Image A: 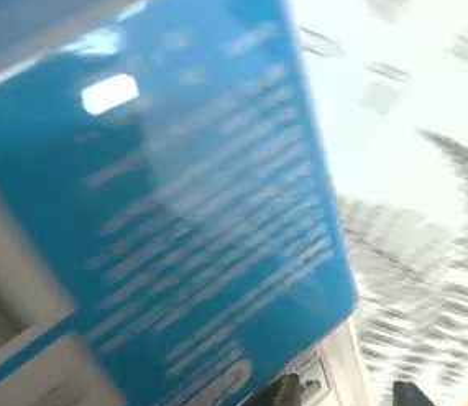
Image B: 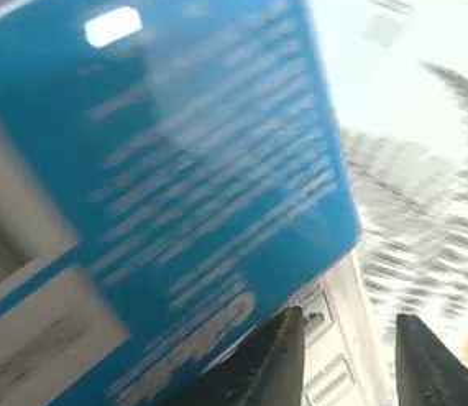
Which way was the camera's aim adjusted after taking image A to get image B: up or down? down
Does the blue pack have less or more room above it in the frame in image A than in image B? more
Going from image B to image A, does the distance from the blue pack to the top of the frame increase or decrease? increase
